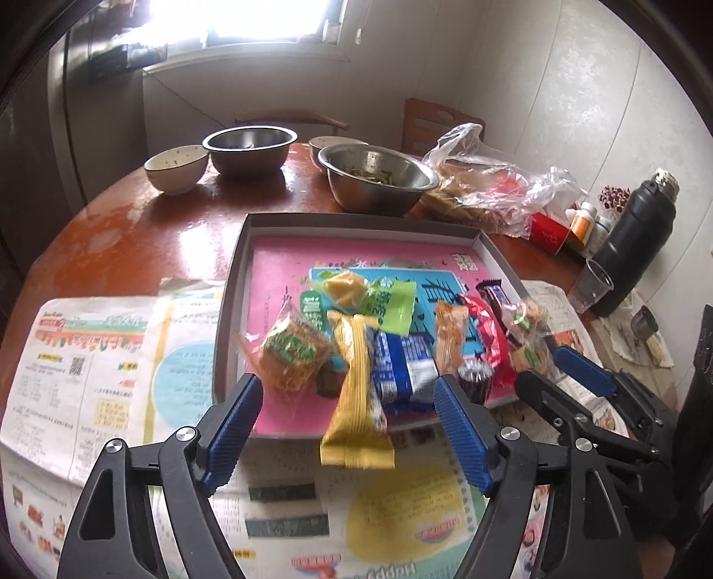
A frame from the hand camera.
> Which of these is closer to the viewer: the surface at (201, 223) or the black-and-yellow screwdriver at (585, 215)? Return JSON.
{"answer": null}
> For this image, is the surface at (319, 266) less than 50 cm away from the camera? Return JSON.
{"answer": true}
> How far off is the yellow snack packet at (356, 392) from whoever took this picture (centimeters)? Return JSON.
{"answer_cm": 13.9}
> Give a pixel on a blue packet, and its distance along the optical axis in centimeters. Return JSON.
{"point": [401, 364], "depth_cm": 18.7}
